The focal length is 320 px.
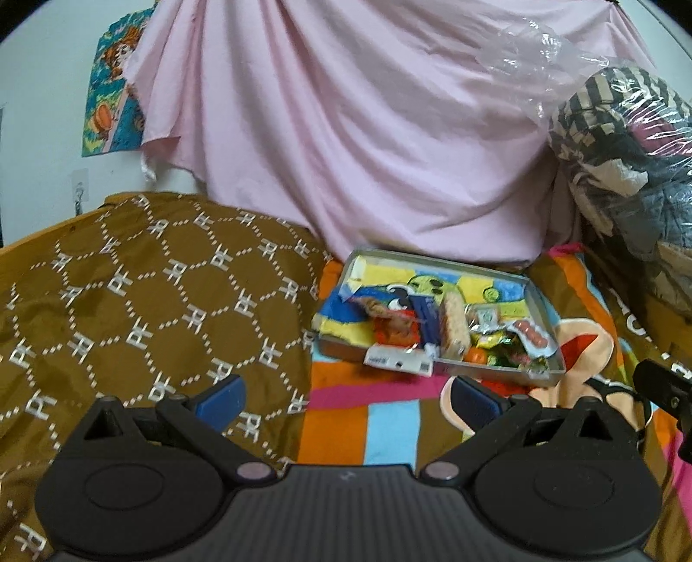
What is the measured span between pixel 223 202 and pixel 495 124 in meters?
0.561

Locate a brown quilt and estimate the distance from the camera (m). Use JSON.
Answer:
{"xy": [143, 303], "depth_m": 0.323}

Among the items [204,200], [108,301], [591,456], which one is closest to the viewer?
[591,456]

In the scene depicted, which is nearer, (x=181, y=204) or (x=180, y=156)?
(x=181, y=204)

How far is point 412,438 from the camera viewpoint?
342mm

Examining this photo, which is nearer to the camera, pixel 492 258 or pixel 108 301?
pixel 108 301

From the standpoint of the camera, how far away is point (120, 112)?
0.492 m

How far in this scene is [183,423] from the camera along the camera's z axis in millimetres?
75

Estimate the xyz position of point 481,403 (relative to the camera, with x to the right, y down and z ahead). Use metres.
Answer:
(0.049, 0.038, 0.107)

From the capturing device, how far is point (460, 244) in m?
0.594

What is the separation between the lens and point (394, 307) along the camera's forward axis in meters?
0.513

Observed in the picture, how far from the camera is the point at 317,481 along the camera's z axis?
5.7cm

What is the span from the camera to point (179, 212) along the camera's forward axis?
409mm

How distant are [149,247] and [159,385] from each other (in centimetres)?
18.3

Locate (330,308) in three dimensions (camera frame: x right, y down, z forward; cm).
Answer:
(-2.6, 1.2, 45.3)

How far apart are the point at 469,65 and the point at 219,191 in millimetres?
565

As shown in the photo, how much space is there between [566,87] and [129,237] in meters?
0.754

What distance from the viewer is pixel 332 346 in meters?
0.410
